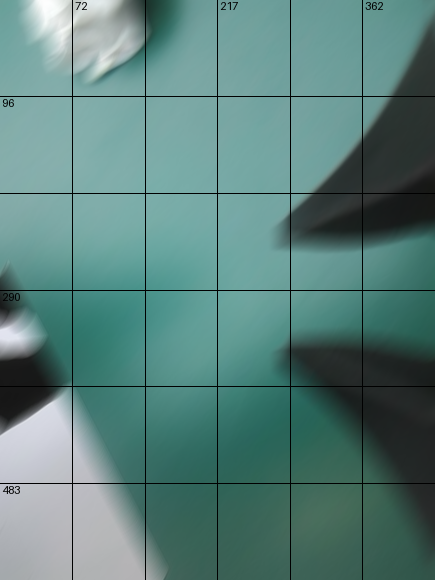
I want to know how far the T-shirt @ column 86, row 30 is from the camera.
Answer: 48.8 centimetres
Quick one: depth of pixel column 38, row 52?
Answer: 60.2 centimetres
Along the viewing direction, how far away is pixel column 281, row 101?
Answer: 46.4 centimetres
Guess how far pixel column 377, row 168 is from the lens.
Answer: 7.4 centimetres
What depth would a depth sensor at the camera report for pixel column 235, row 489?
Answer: 56.0 centimetres
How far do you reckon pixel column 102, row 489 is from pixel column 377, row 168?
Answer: 198.2 centimetres
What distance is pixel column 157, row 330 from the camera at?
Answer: 58.0 centimetres
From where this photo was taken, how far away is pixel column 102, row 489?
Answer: 183.3 centimetres
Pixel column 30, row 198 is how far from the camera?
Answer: 64.8 centimetres
